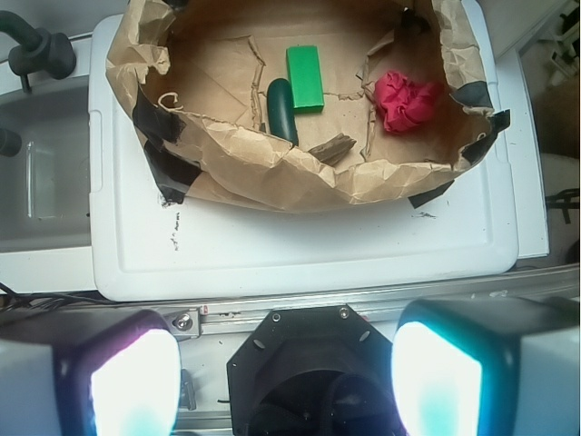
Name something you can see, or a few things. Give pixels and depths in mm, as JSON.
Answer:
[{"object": "white plastic bench", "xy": [300, 245], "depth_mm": 278}]

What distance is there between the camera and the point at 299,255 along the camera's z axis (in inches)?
10.92

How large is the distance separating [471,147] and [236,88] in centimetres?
21.2

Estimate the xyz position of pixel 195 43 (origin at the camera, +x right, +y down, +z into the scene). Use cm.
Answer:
(-8.0, -17.9, 29.0)

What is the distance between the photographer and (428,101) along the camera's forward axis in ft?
0.78

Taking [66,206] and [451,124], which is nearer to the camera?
[451,124]

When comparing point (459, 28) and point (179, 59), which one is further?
point (179, 59)

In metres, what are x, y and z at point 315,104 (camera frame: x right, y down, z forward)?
(0.036, -0.108, 0.275)

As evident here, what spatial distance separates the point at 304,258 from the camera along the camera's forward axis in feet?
0.91

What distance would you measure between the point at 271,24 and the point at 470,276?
31.1cm

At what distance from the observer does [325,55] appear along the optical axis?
11.32 inches

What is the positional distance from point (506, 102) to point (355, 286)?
0.777ft

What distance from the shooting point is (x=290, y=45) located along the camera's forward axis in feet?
0.95

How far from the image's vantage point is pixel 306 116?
0.939 feet

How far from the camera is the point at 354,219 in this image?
27.8 cm

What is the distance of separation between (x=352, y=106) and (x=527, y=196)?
0.629 ft

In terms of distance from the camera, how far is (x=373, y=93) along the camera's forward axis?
268 millimetres

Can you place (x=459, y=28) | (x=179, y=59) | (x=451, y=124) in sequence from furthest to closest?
(x=179, y=59) > (x=451, y=124) > (x=459, y=28)
